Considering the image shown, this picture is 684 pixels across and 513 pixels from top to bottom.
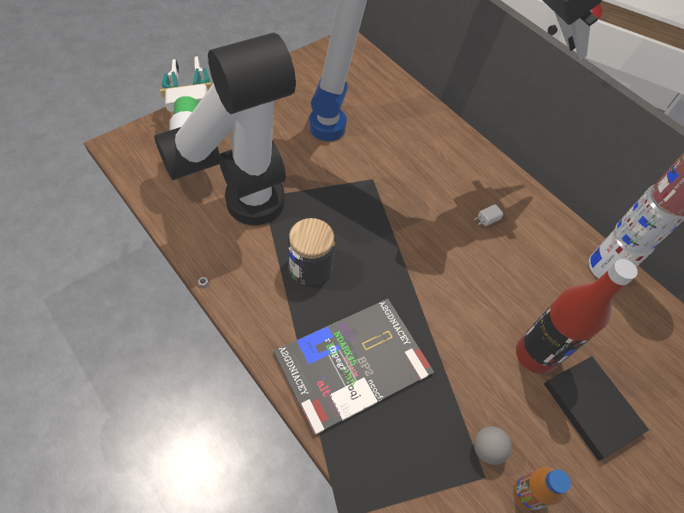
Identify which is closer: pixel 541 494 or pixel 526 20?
pixel 541 494

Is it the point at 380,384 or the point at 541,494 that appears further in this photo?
the point at 380,384

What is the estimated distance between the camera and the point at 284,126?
46.88 inches

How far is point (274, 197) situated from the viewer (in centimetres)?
103.9

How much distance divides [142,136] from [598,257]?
970mm

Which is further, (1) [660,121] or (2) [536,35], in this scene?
(2) [536,35]

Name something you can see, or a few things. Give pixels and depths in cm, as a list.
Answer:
- can (645, 224): 88.5 cm
- jar (310, 251): 89.2 cm
- ball (492, 445): 80.0 cm
- bottle (541, 488): 73.9 cm

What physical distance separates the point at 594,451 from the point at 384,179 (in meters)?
0.637

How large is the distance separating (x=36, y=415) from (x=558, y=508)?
1.302 metres

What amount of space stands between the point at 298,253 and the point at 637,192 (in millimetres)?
664

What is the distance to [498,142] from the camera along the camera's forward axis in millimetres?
1240

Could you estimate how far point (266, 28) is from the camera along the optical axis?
92.32 inches

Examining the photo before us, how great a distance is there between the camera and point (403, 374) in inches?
35.25

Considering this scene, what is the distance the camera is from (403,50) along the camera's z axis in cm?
133.9

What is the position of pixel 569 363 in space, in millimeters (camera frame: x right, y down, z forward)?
(405, 191, 940)

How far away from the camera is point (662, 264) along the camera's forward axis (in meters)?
1.057

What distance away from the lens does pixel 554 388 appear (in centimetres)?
89.2

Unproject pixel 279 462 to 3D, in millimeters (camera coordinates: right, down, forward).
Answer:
(-167, 545, 1401)
